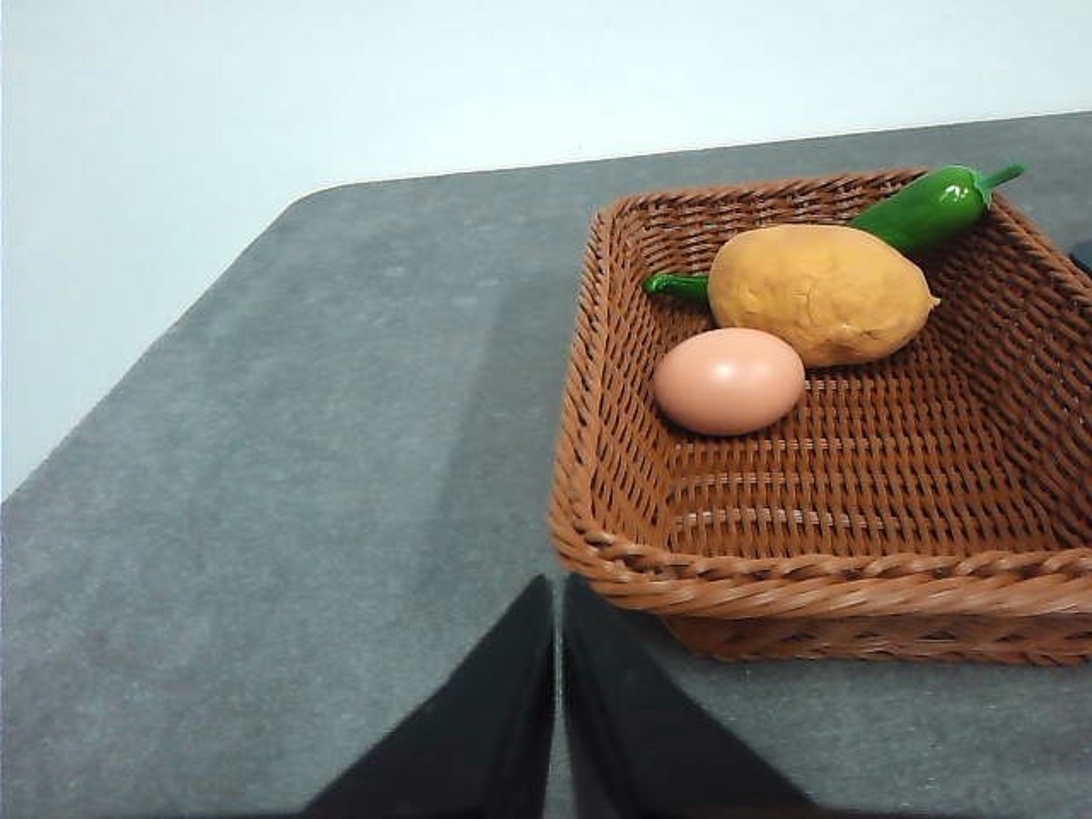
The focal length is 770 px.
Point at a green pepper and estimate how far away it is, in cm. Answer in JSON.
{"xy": [923, 209], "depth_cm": 35.7}
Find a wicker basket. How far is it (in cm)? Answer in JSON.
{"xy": [802, 589], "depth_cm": 18.7}
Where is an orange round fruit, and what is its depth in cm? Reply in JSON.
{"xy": [818, 296], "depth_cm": 31.8}
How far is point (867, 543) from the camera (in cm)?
26.3
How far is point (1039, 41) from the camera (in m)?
0.634
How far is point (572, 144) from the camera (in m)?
0.691
